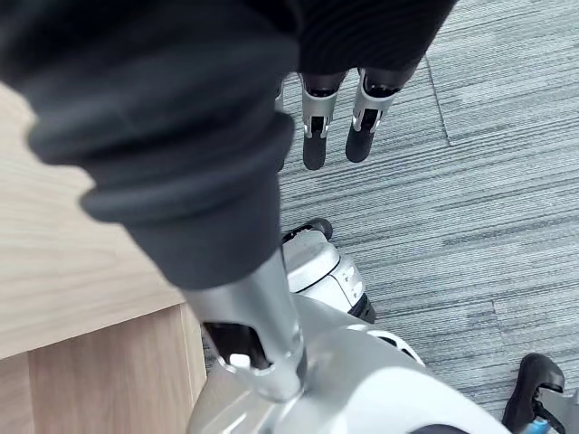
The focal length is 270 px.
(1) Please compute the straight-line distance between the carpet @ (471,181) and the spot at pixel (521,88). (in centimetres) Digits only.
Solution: 21
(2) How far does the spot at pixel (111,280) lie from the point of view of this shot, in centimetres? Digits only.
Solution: 37
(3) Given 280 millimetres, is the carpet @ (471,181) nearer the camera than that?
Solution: Nope.
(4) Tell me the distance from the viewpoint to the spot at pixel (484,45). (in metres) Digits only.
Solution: 0.56
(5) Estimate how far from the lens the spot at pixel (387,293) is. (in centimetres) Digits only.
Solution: 54
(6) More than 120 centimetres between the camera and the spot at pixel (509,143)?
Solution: Nope.
